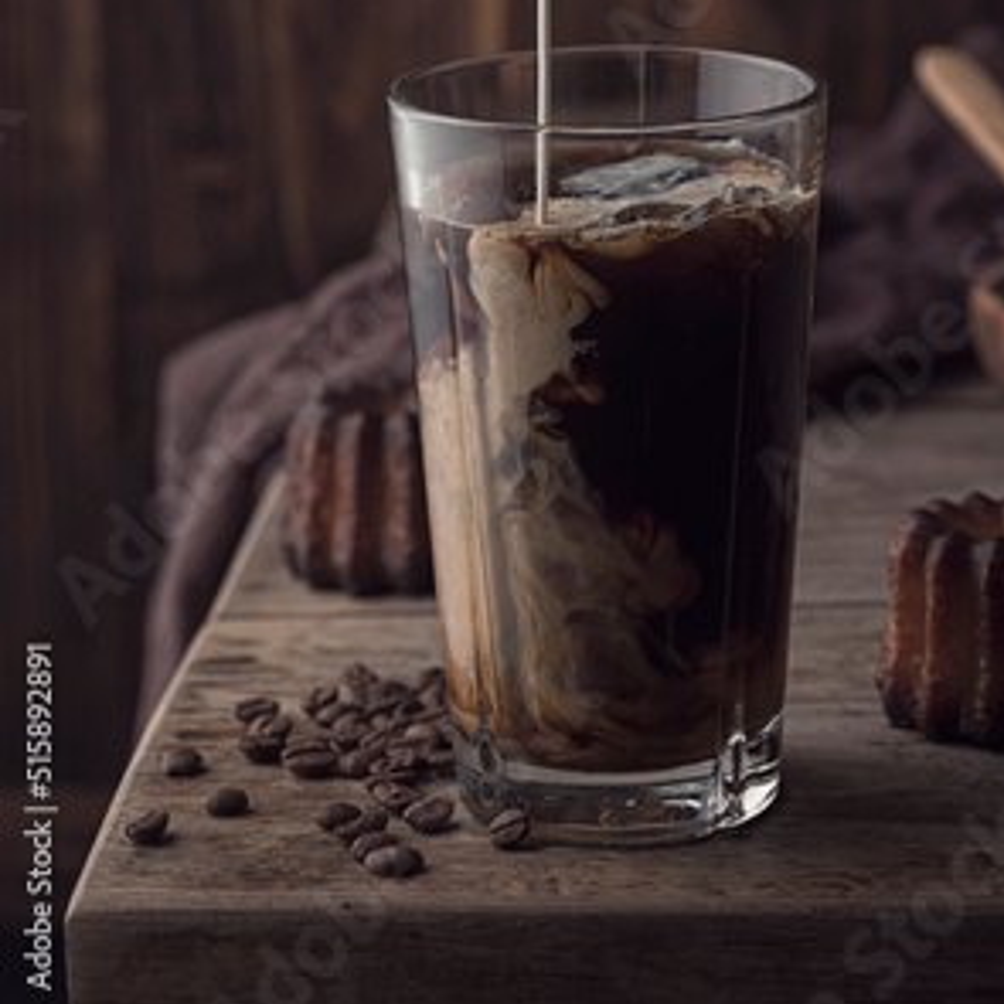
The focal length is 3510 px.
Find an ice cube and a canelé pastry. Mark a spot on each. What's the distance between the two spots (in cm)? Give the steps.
Ice cube: at (634, 178), depth ≈ 69.5 cm
Canelé pastry: at (998, 617), depth ≈ 74.3 cm
Gap in the image plane ≈ 12.1 cm
Depth gap = 74.3 - 69.5 = 4.8 cm
Straight-line distance = √(gap in the image plane² + depth gap²) = √(12.1² + 4.8²) = 13.0 cm
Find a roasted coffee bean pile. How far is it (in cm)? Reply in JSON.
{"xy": [352, 750], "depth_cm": 74.6}
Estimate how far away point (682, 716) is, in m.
0.70
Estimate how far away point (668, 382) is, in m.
0.69
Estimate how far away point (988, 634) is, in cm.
74.0
